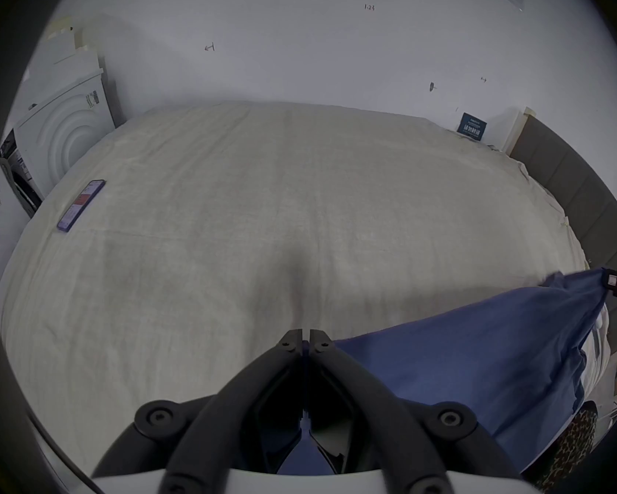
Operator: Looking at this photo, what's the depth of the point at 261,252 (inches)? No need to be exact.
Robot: about 10in
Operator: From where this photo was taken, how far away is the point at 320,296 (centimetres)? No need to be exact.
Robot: about 24cm
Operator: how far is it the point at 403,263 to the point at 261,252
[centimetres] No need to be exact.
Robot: about 19cm
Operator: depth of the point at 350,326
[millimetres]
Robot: about 220mm
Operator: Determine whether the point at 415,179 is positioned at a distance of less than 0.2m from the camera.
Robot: nope
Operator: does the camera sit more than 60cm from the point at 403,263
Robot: nope
